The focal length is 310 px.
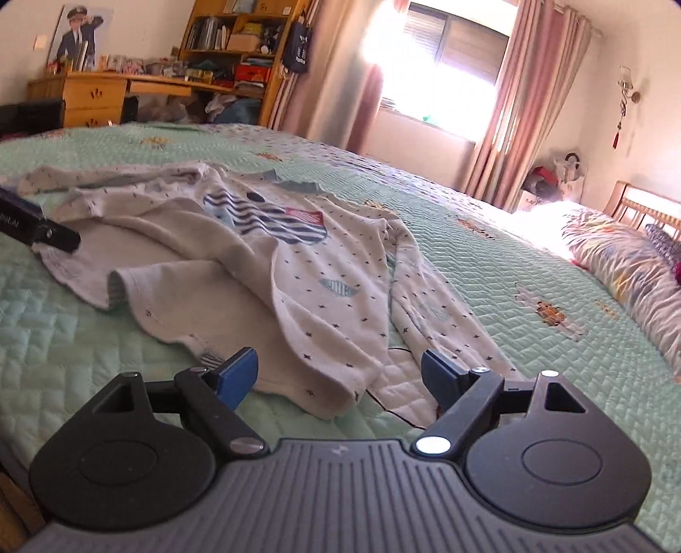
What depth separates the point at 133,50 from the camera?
57.94 inches

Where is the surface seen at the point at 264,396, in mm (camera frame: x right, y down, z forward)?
(-39, 62, 153)

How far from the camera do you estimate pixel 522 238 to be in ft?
3.175

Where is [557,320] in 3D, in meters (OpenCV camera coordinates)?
(0.314, 0.063, 0.381)

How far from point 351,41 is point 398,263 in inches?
98.55

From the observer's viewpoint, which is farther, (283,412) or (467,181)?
(467,181)

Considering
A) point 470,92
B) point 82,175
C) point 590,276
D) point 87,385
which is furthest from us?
point 470,92

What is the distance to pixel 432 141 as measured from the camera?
7.639ft

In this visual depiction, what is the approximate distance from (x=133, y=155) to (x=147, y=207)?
1.189 feet

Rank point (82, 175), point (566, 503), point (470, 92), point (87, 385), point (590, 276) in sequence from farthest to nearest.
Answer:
point (470, 92), point (590, 276), point (82, 175), point (87, 385), point (566, 503)

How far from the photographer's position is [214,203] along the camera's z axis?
1.179ft

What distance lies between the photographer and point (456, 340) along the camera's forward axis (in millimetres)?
248

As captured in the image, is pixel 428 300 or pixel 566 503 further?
pixel 428 300

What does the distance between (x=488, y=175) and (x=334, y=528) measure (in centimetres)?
261.5

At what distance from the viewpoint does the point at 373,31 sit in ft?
6.473

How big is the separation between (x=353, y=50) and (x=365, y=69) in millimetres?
208

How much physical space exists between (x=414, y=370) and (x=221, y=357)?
12.3cm

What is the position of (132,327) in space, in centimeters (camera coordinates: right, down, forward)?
(-12.3, 3.0, 15.7)

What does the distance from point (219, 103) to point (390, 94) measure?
4.618ft

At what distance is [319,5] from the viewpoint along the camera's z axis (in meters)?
1.867

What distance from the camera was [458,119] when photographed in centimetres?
239.9

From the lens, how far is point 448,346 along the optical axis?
0.766ft

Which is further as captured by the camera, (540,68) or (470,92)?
(470,92)
